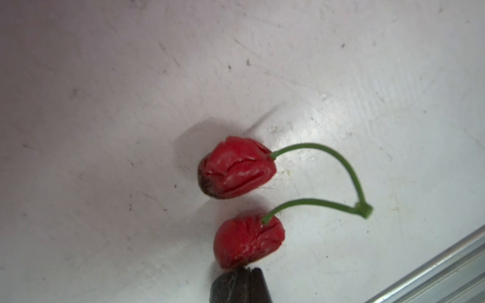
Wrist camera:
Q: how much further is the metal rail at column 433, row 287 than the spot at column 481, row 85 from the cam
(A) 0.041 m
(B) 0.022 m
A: A
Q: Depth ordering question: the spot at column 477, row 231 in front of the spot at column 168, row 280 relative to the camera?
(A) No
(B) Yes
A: A
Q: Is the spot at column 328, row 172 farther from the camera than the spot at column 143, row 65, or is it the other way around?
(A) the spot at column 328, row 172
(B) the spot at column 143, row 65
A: A
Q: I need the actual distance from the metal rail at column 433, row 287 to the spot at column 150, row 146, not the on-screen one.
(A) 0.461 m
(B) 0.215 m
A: B
